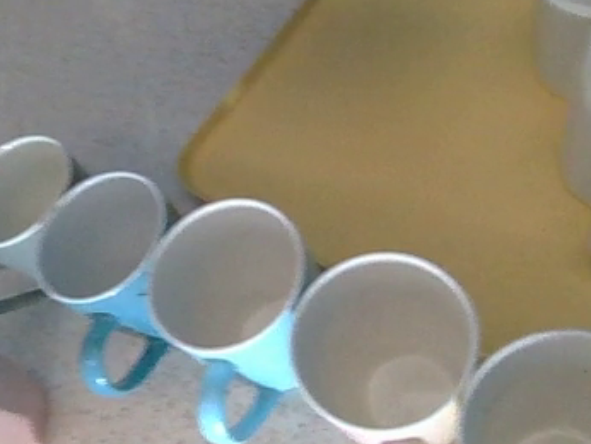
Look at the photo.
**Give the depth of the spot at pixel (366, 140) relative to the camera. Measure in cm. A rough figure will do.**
46 centimeters

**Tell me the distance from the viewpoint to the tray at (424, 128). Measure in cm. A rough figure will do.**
45 centimeters

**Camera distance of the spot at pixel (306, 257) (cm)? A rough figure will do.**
32 centimeters

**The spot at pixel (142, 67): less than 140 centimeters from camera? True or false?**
True

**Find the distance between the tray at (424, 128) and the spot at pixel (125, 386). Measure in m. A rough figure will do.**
0.25 meters

